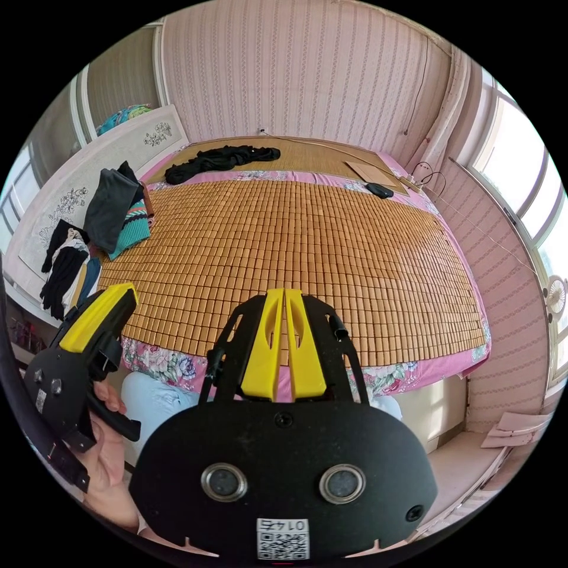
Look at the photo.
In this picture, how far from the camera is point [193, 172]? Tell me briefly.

Somewhere near 29.1 inches.

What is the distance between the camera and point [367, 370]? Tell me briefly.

Depth: 14.1 inches.

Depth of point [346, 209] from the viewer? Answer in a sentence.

That's 25.1 inches.

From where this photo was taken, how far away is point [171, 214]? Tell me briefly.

Depth: 23.2 inches.

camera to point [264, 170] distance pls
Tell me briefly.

Looks like 30.7 inches.

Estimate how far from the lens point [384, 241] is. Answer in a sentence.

It's about 22.3 inches away.

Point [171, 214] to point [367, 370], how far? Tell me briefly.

Close to 35.9 inches.

